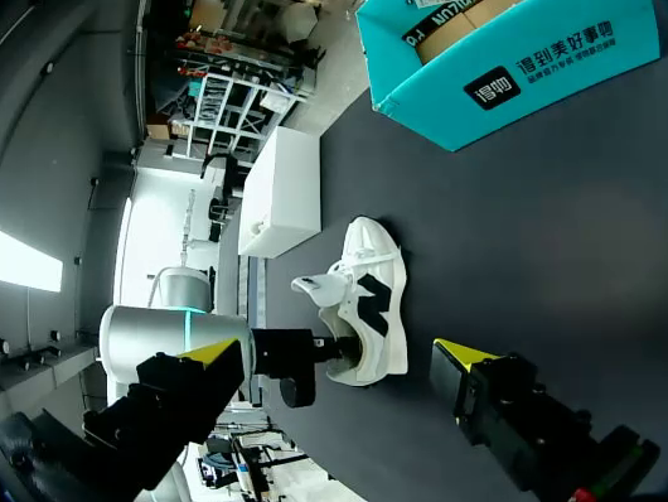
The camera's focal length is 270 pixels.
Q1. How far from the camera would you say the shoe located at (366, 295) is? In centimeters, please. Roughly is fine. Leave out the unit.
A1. 40

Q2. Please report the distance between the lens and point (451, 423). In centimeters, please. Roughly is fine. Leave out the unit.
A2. 30

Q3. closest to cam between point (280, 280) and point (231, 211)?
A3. point (280, 280)

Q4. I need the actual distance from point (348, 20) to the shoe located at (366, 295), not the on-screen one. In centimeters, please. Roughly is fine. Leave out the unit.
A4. 368

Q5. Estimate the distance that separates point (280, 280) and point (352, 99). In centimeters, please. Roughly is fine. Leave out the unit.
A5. 201

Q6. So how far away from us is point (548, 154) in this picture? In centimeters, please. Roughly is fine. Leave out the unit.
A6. 22

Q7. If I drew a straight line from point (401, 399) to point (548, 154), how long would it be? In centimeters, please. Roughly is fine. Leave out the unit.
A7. 43

